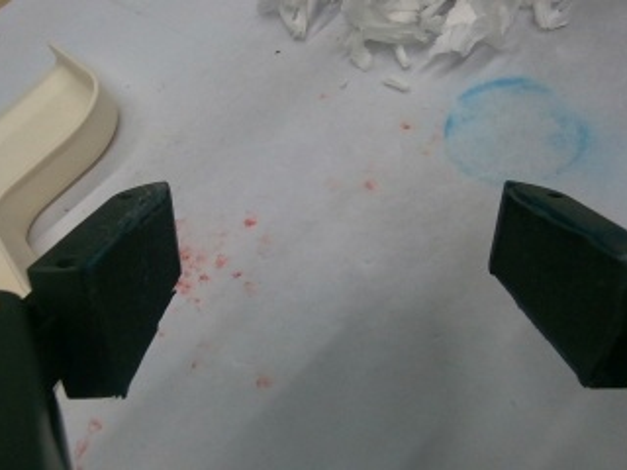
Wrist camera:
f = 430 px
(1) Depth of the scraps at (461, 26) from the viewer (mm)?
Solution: 172
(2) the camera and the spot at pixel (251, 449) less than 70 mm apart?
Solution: No
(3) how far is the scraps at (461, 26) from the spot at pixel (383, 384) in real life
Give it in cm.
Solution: 14.3
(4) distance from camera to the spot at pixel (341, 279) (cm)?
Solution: 13.7
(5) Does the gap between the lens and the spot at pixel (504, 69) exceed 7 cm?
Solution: Yes
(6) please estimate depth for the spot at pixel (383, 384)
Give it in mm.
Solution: 117
